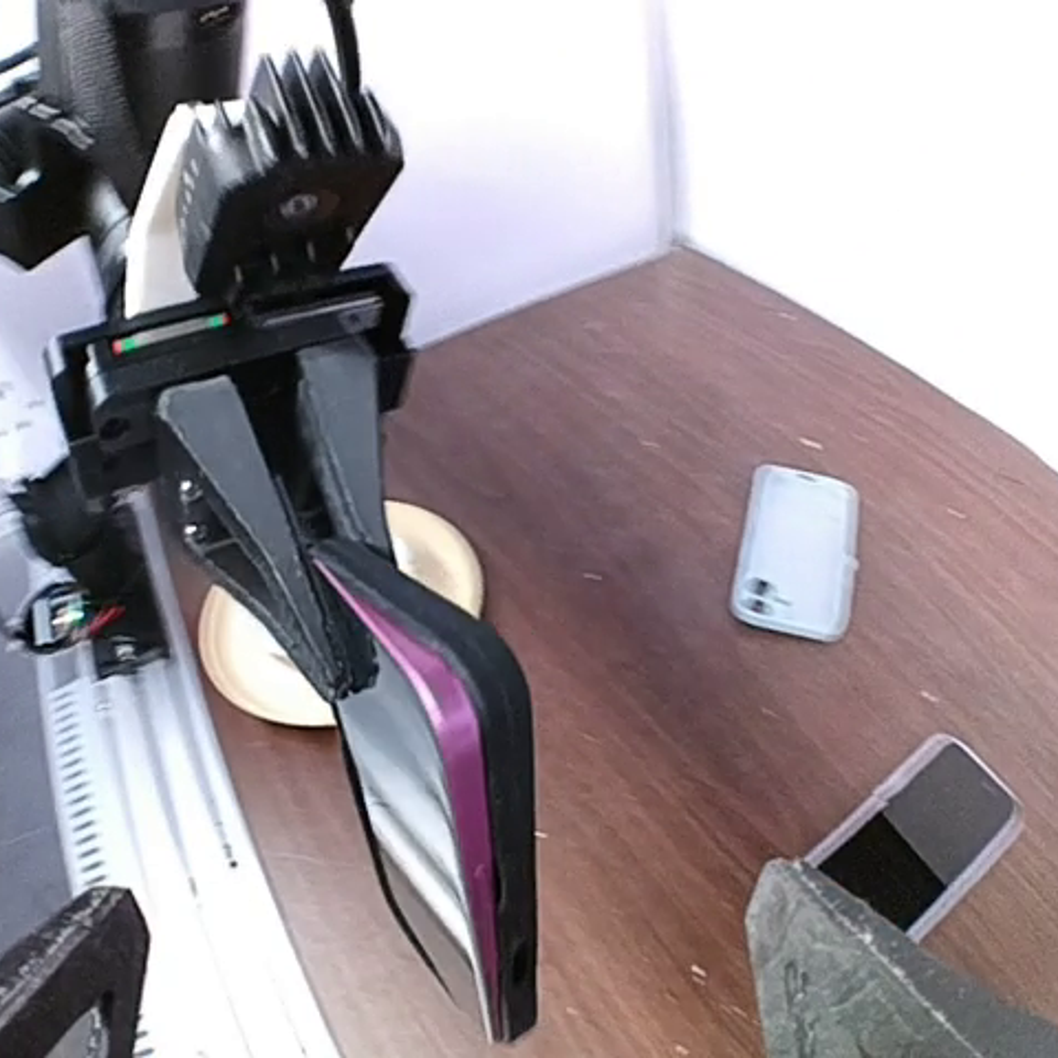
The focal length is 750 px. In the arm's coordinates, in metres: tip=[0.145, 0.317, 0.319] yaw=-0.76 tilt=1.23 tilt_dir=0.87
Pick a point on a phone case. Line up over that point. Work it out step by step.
Phone case: pixel (898, 781)
Spot straight below the gripper: (520, 1028)
Gap right in the image ≈ 0.215 m
Gap up in the image ≈ 0.127 m
Image right, in the arm's axes = (cos(yaw), sin(yaw)) = (cos(-0.76), sin(-0.76)) = (0.725, -0.689)
Image up, in the arm's axes = (-sin(yaw), cos(yaw)) = (0.689, 0.725)
Move = gap right * image right + gap up * image up = 0.215 * (0.725, -0.689) + 0.127 * (0.689, 0.725) = (0.243, -0.056) m
New position = tip + move = (0.145, 0.317) + (0.243, -0.056) = (0.388, 0.261) m
Distance to move = sqrt(0.243^2 + (-0.056)^2) = 0.249 m
Already lined up (within 0.02 m)? 0.249 >= 0.02, so no
